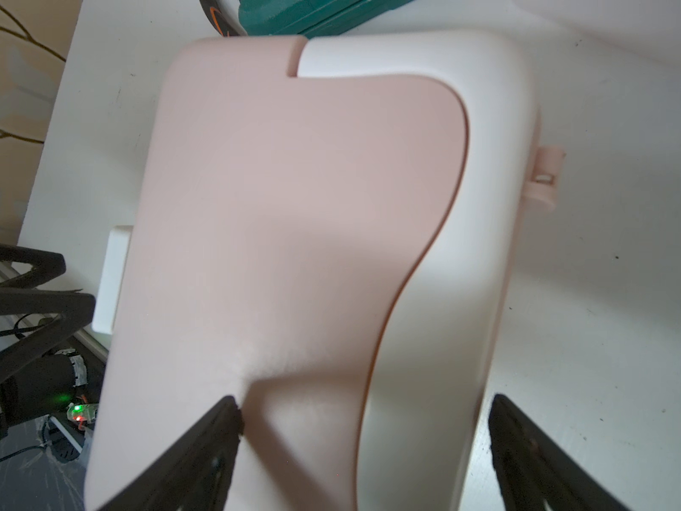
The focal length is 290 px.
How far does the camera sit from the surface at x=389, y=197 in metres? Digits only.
0.083
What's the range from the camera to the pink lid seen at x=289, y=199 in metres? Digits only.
0.096
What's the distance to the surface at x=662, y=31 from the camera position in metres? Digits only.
0.176
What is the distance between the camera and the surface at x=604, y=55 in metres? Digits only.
0.189
